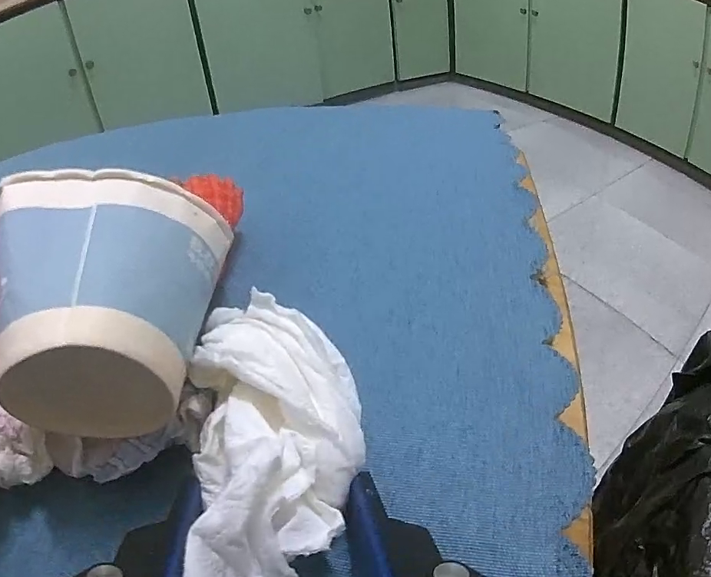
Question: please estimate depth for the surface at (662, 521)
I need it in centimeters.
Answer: 10.2 centimeters

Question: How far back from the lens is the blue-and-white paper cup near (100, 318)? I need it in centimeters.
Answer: 9.2 centimeters

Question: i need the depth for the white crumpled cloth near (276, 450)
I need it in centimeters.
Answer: 9.4 centimeters

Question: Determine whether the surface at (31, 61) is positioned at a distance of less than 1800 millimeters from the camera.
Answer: yes

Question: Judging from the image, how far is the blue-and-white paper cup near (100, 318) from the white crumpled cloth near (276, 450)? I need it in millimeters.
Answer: 49 millimeters

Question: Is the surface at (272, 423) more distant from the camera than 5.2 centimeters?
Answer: yes

